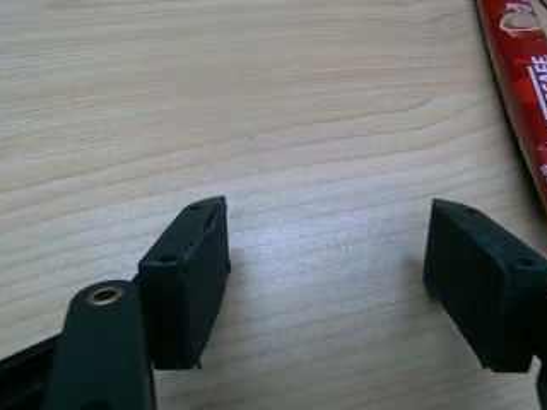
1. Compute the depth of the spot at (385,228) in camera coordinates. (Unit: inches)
Around 4.5in
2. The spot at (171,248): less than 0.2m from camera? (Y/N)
Y
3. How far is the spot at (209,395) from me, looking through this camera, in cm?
Around 9.4cm
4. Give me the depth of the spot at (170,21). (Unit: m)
Around 0.169m
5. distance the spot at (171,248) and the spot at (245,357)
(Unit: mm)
Around 43mm
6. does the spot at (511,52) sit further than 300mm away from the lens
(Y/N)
N
